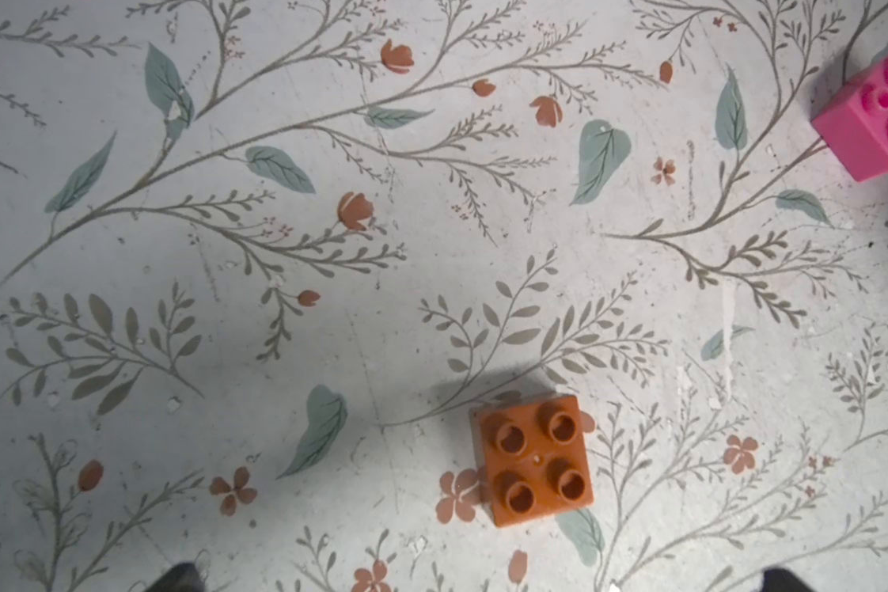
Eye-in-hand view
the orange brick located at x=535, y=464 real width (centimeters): 3.2
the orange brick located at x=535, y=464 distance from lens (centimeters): 16.0
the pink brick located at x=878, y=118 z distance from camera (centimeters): 20.3
